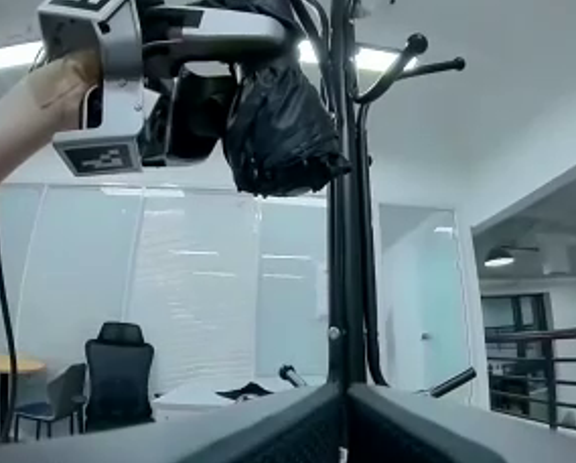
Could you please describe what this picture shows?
The picture shows an office interior with a hand holding a gripper device beside a crumpled black item and a black rack with hooks, with glass partitions and chairs in the background.
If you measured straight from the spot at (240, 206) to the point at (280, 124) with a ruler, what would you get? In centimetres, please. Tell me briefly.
approx 300 cm
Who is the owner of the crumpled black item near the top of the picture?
The photo gives no indication of who owns the crumpled black item, so I cannot tell.
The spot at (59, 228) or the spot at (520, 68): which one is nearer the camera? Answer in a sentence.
The nearer one is the spot at (520, 68).
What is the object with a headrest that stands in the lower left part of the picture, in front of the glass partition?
It is a black office chair.
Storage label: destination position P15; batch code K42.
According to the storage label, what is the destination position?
The destination position is P15.
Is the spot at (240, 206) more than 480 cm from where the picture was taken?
nope
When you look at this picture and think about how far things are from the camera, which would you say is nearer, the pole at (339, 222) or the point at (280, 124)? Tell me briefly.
the point at (280, 124)
